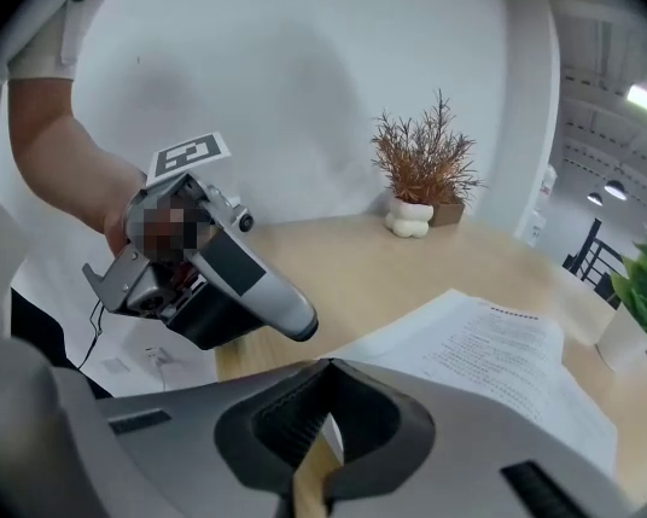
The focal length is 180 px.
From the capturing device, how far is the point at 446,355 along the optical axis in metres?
0.139

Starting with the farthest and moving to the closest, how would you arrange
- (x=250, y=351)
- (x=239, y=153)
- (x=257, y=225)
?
(x=257, y=225) → (x=239, y=153) → (x=250, y=351)

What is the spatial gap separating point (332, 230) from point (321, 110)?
0.281 metres

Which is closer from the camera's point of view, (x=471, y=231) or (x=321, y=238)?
(x=321, y=238)

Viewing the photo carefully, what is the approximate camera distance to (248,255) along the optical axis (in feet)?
0.302

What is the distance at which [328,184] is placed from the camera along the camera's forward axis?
0.460 metres

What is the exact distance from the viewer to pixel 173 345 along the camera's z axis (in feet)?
1.462

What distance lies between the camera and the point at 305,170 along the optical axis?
1.373 ft

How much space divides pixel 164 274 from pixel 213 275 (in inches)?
2.36

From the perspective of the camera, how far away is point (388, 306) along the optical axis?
0.695 feet

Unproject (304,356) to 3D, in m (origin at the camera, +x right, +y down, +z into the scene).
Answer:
(-0.018, 0.089, 0.153)

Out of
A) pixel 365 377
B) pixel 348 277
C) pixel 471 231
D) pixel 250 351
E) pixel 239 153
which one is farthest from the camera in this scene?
pixel 471 231

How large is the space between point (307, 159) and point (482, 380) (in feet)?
1.585

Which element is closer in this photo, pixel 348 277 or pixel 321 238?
pixel 348 277

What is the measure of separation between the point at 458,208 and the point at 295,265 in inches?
22.17

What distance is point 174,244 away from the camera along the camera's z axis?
97 mm

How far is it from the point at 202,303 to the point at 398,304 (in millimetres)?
210

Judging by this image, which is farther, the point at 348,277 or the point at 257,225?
the point at 257,225

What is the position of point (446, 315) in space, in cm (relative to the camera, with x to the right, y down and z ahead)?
(15.0, 6.9, 19.1)

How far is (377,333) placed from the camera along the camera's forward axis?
0.175 metres

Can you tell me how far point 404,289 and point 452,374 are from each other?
0.444 feet

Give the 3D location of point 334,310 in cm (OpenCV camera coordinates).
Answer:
(1.3, 6.0, 20.5)

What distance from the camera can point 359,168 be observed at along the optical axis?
47.5 centimetres
